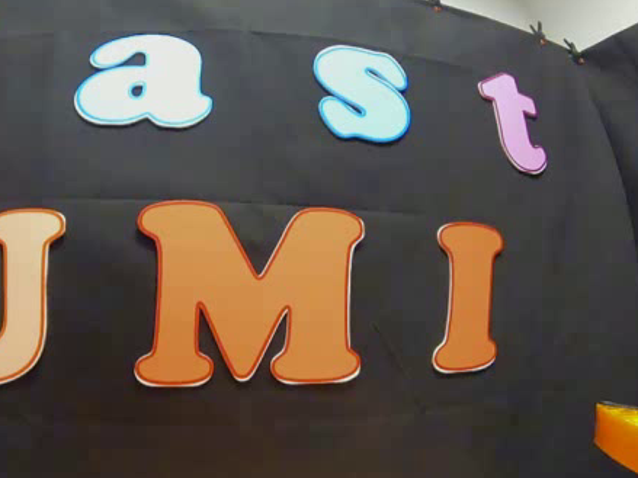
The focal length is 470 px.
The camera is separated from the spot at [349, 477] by 29 inches.
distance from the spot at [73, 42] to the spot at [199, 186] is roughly 17 inches
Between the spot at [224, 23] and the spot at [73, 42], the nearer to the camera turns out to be the spot at [73, 42].
